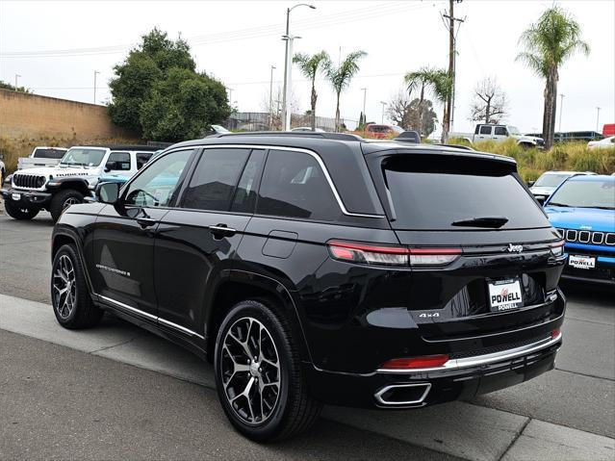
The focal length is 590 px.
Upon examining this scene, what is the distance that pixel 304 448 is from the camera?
343 cm

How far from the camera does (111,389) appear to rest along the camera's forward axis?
4.18m

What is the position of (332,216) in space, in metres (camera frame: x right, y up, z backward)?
(0.13, 0.08, -3.18)

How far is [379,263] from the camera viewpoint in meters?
2.93

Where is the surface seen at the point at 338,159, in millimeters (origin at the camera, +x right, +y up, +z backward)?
(172, 397, -3311)

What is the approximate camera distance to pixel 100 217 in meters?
5.05

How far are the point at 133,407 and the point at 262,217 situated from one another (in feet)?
5.06

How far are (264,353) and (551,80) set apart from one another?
24.9m

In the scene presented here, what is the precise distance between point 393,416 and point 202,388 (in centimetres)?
137

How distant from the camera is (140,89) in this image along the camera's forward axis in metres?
39.9

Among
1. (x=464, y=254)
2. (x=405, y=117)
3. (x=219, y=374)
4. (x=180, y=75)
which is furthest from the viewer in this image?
(x=405, y=117)

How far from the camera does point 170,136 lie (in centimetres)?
3802

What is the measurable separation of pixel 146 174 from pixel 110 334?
1624 mm

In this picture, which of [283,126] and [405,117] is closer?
[283,126]

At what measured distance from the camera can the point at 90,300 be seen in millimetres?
5377

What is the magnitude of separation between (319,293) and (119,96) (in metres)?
40.2

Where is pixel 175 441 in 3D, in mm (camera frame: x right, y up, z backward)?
(-763, -1219, -3439)

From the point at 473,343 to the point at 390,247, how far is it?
27.2 inches

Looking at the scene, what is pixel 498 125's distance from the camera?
1284 inches

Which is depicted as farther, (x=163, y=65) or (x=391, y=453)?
(x=163, y=65)

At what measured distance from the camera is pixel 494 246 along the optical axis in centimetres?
318

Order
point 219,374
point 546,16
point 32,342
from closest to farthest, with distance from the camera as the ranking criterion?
point 219,374 < point 32,342 < point 546,16

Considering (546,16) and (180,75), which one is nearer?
(546,16)
